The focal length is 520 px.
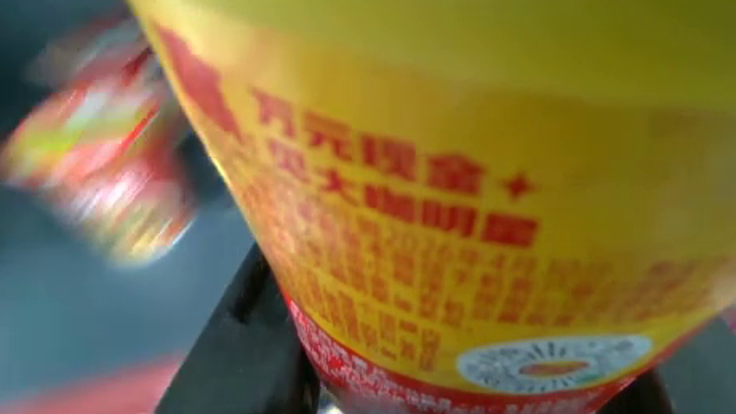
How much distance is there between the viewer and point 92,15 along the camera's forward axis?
46.2cm

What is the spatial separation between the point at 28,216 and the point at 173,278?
0.521 feet

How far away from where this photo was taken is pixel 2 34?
1.496 feet

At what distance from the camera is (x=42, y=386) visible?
0.340 m

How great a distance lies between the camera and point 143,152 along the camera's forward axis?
0.339m

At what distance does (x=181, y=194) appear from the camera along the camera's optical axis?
38.9 cm

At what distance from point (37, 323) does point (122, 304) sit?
0.057m

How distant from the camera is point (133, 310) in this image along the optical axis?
1.212 ft

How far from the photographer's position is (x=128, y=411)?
339 millimetres

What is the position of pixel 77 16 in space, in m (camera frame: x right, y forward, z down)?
(-0.249, 0.461, -0.164)

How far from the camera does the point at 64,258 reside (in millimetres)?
411

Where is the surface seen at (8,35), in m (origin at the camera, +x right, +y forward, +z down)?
(-0.304, 0.458, -0.145)

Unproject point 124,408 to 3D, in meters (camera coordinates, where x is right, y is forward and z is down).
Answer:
(-0.152, 0.338, 0.126)

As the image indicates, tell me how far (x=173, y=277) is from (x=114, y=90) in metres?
0.136

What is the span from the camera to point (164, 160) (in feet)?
1.185
